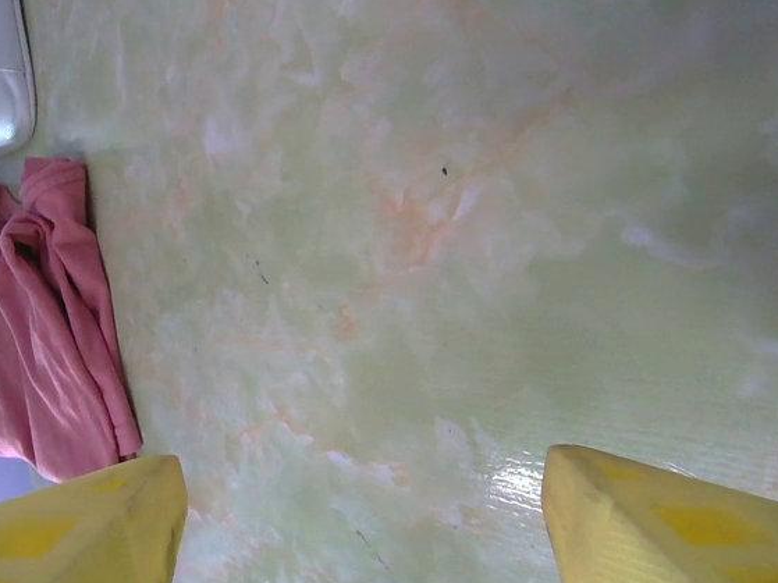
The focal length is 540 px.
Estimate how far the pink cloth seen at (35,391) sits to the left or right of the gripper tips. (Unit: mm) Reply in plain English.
The arm's lateral step to align the jaws with the pink cloth seen at (35,391) is 244 millimetres to the left.

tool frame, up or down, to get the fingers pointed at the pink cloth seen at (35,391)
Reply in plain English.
To aim directly at the pink cloth seen at (35,391), the end effector must shift, in its own frame, down.

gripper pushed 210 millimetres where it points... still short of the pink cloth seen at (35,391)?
yes

